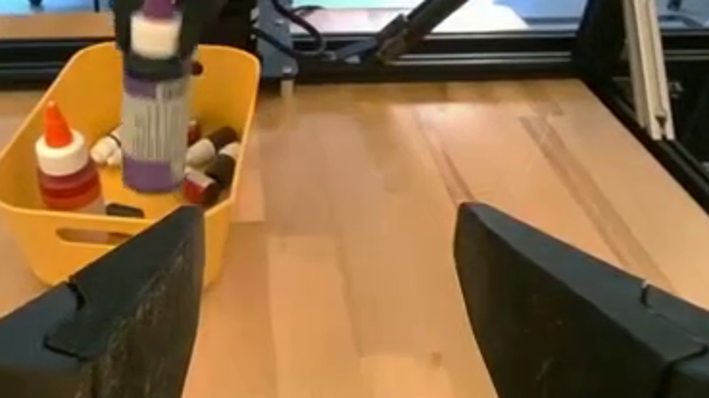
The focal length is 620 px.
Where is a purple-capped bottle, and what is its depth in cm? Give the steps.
Location: (154, 70)
Edge pixels: (123, 77), (188, 79)
Size in the image = √((188 − 123)² + (79 − 77)²) = 65 px
Physical size ≈ 3.3 cm
Distance from the camera = focal length × physical size ÷ size in the image = 620 × 3.3 ÷ 65 = 31.5 cm
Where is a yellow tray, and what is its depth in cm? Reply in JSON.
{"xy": [87, 91], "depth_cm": 48.4}
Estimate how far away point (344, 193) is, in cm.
46.5
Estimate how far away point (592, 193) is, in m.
0.469
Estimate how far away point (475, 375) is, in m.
0.339
